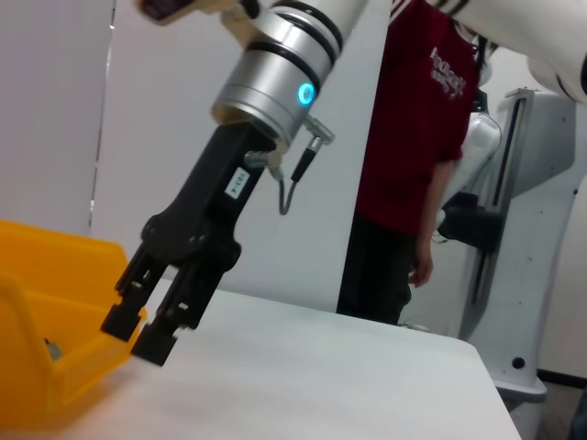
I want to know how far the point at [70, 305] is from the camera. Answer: The depth is 20.3in.
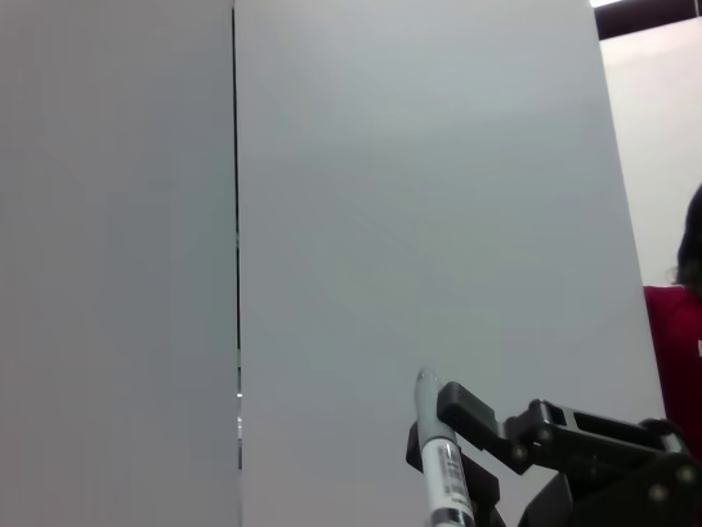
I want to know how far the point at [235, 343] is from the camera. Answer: The depth is 32.8in.
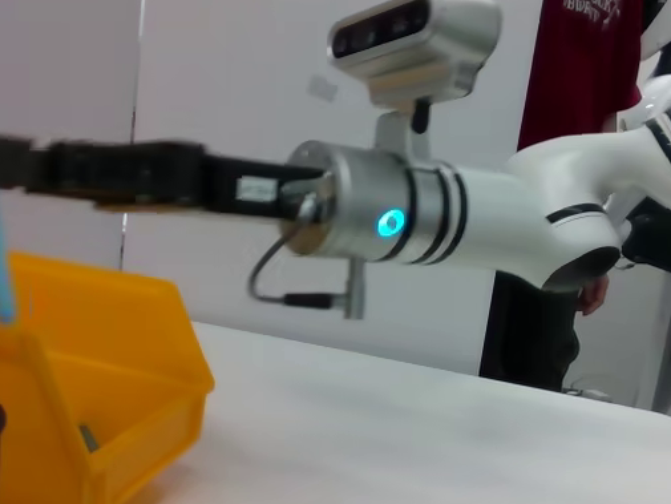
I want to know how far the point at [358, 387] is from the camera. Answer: The depth is 28.7in.
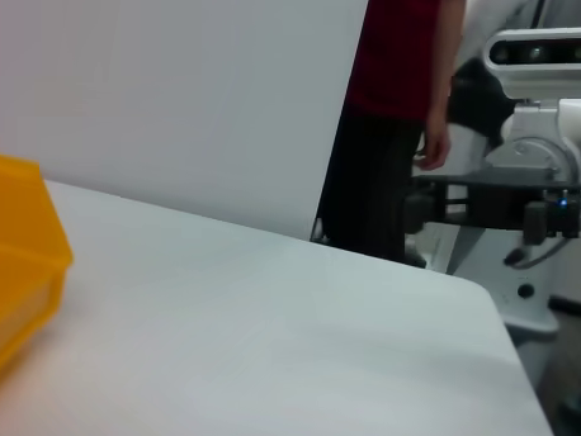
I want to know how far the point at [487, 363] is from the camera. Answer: The depth is 25.9in.
